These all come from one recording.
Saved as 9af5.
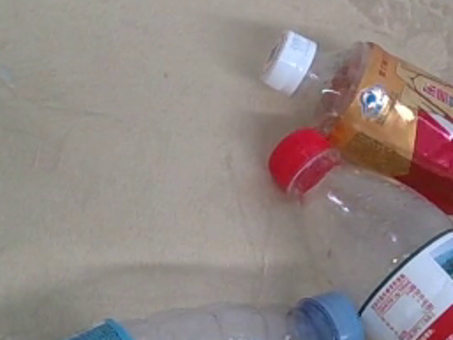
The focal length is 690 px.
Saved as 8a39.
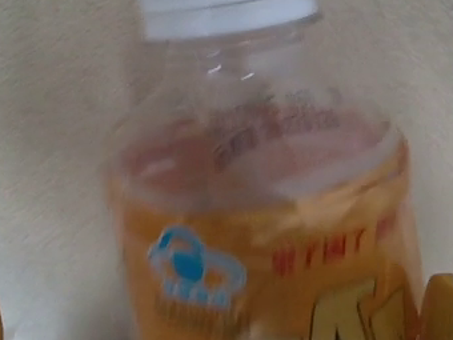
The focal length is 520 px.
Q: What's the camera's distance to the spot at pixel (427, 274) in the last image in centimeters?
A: roughly 15.9 cm
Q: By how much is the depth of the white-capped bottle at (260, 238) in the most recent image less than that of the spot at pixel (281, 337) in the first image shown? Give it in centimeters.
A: 19.9 cm
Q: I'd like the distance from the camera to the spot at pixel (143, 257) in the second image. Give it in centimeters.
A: roughly 8.5 cm
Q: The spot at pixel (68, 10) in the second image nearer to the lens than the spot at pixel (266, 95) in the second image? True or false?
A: false
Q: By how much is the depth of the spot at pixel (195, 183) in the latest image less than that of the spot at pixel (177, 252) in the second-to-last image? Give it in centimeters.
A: 23.7 cm
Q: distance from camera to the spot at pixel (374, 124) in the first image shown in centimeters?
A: roughly 33.1 cm
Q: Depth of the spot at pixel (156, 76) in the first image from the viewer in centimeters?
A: roughly 35.0 cm
